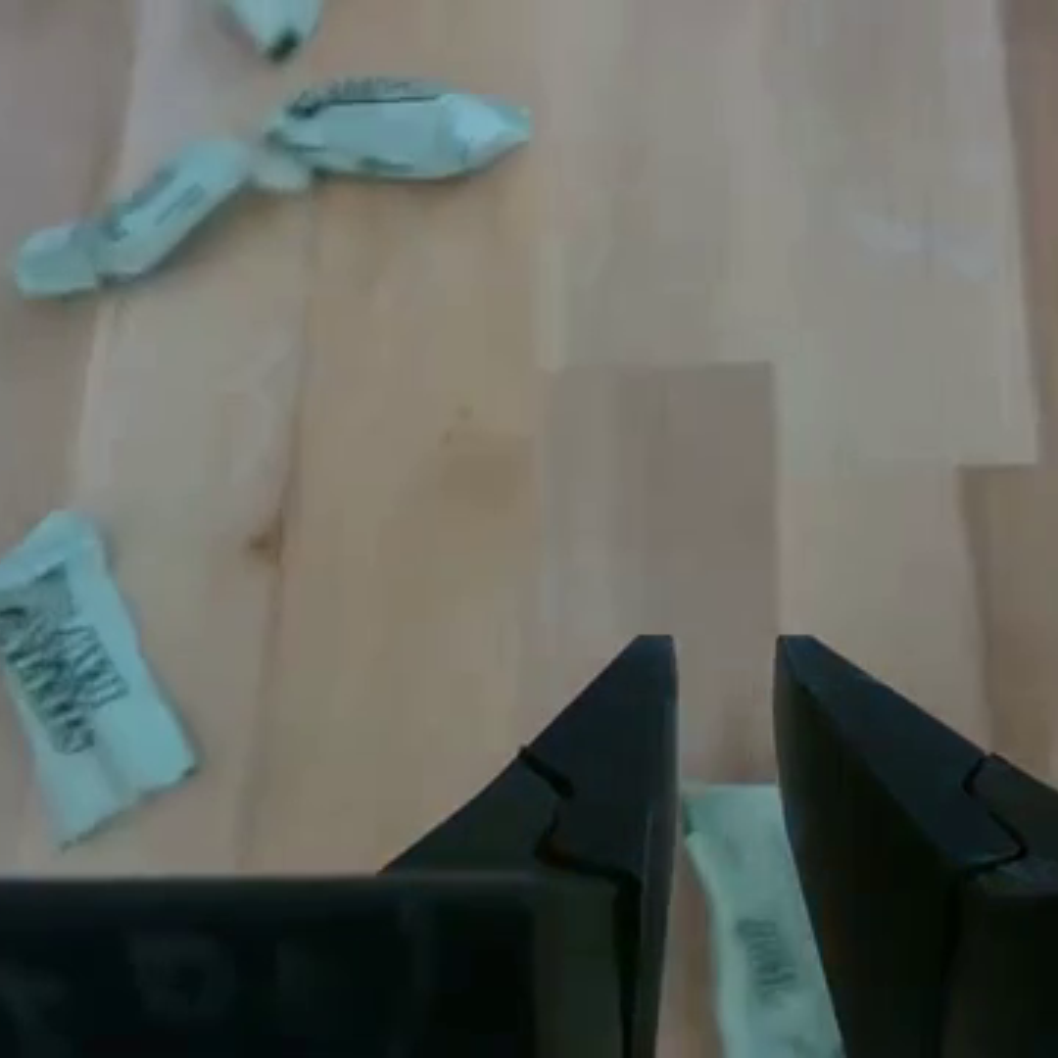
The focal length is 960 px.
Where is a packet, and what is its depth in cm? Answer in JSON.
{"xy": [42, 601], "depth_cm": 17.0}
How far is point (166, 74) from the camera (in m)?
0.199
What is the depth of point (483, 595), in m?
0.164
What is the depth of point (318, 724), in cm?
16.3
